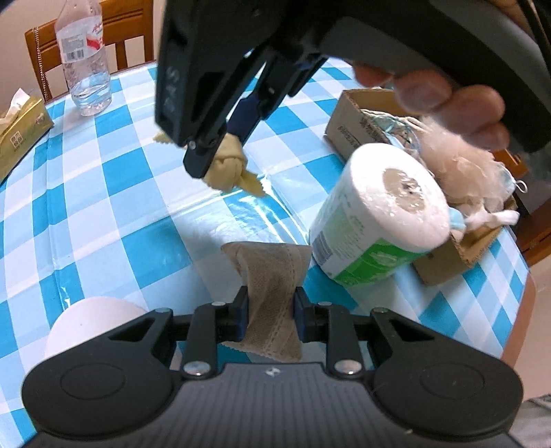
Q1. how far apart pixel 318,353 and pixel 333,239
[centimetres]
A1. 10.1

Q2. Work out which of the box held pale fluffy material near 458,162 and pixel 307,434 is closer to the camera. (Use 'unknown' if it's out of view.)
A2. pixel 307,434

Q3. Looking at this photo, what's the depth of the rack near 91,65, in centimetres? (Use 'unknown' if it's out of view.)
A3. unknown

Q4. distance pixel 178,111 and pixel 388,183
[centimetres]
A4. 15.7

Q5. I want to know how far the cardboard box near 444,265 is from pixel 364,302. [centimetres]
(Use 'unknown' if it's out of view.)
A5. 9.6

